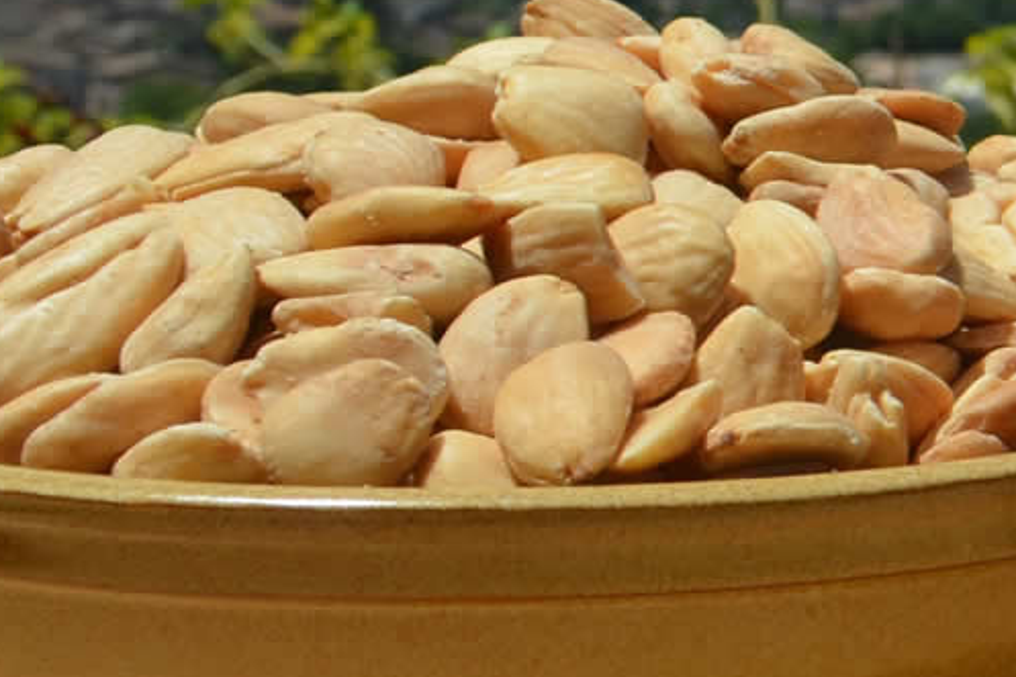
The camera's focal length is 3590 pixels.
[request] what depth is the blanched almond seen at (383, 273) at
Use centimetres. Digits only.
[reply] 35.6
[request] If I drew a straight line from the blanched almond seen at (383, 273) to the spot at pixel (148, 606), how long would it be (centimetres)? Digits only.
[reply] 4.3
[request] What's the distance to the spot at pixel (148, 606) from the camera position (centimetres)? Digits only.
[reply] 33.3
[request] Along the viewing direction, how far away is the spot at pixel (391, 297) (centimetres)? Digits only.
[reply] 35.2
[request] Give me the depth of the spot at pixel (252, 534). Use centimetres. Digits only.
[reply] 32.7
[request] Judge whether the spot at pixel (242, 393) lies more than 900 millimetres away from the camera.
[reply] nope
